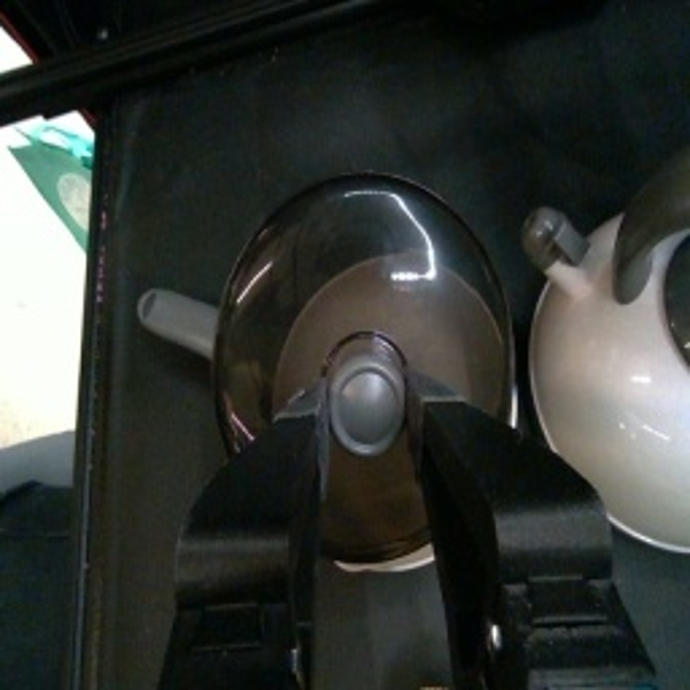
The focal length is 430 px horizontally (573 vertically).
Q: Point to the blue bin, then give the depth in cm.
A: I can't see the blue bin here.
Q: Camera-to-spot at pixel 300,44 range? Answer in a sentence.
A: From the lens, the spot at pixel 300,44 is about 34.1 centimeters away.
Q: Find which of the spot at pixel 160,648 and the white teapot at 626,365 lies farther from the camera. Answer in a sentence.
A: Between the spot at pixel 160,648 and the white teapot at 626,365, the greater distance from the camera belongs to the spot at pixel 160,648.
